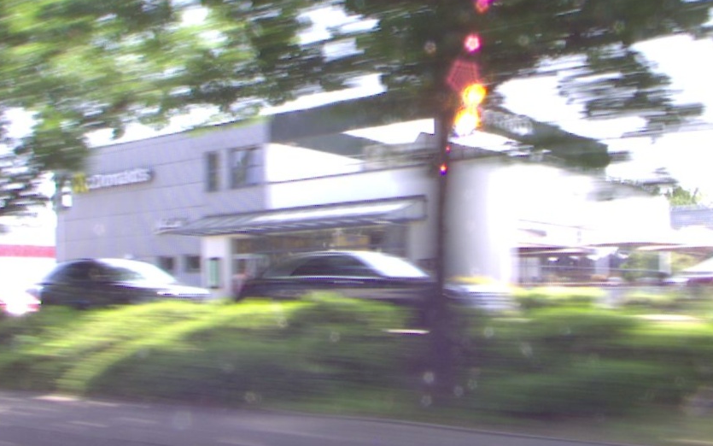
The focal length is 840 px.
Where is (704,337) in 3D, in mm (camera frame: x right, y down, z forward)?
(4166, 1307, 9758)

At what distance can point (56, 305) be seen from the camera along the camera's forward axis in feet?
55.4

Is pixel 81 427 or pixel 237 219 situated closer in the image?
pixel 81 427

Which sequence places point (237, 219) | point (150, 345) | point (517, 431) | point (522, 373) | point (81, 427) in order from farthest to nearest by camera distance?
1. point (237, 219)
2. point (150, 345)
3. point (522, 373)
4. point (81, 427)
5. point (517, 431)

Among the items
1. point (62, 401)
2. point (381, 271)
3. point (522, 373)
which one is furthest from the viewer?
point (381, 271)

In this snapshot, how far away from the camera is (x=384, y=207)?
101 feet

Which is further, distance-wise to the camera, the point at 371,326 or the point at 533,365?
the point at 371,326

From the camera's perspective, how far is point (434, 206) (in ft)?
30.6

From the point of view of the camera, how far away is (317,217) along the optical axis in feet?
98.8

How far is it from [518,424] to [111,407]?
5.10 m

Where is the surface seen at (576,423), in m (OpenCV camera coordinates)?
(2.24, 1.95, 8.29)

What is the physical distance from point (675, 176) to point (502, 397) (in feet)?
10.4

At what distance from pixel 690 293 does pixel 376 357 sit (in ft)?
18.4

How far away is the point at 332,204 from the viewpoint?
32287 millimetres

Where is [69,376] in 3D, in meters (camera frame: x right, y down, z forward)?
(-4.10, 2.13, 12.11)

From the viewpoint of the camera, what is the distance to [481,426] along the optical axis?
8407 millimetres

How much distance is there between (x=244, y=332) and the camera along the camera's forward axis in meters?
12.5

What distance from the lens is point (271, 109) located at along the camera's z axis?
12172mm

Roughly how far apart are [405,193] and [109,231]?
17.4 metres

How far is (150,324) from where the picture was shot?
1341cm

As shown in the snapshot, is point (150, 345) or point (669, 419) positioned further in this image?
point (150, 345)

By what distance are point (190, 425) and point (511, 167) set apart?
15.6 feet

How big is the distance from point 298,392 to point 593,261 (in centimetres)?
2574
